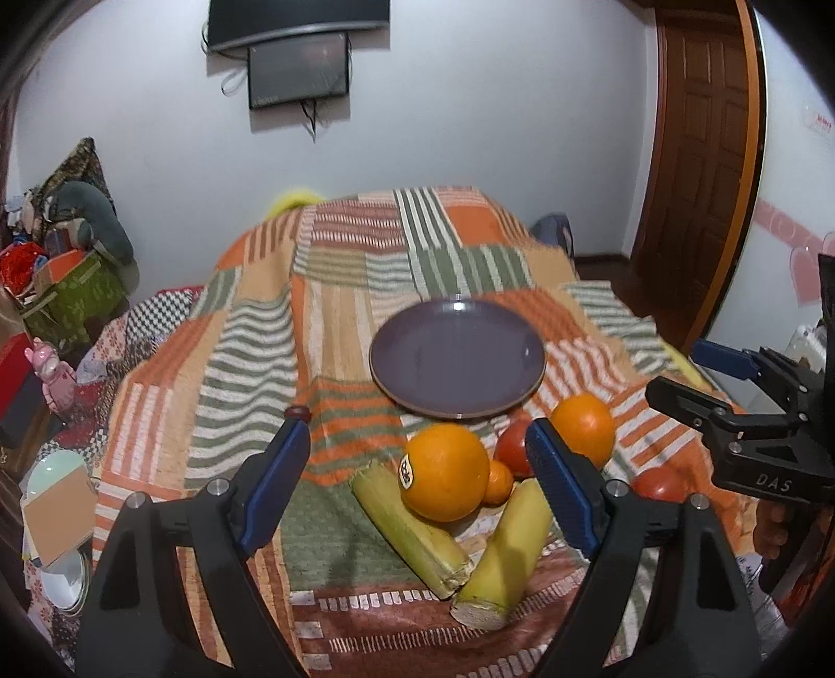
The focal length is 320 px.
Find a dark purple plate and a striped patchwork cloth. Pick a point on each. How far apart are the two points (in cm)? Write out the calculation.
Dark purple plate: at (448, 359), depth ~ 35.2 cm
Striped patchwork cloth: at (288, 314), depth ~ 40.6 cm
Difference across the image ~ 21.5 cm
Depth difference = 40.6 - 35.2 = 5.4 cm
Total distance = sqrt(difference across the image**2 + depth difference**2) = sqrt(21.5**2 + 5.4**2) = 22.2 cm
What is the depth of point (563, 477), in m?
0.075
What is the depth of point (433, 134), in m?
1.213
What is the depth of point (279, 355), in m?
0.371
